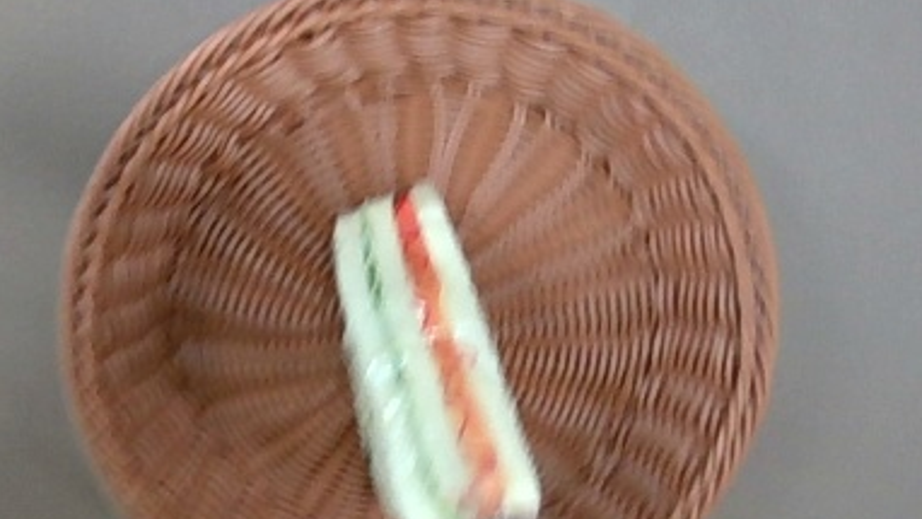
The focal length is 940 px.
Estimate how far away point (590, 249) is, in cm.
40.9
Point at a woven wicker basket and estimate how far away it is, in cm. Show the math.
Location: (602, 273)
Endpoints: (63, 312), (775, 312)
Size in the image = 775 − 63 = 712 px
Physical size ≈ 28.9 cm
Depth = focal length × physical size / size in the image = 940 × 28.9 / 712 = 38.2 cm
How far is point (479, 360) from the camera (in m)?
0.35
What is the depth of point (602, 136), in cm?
38.4
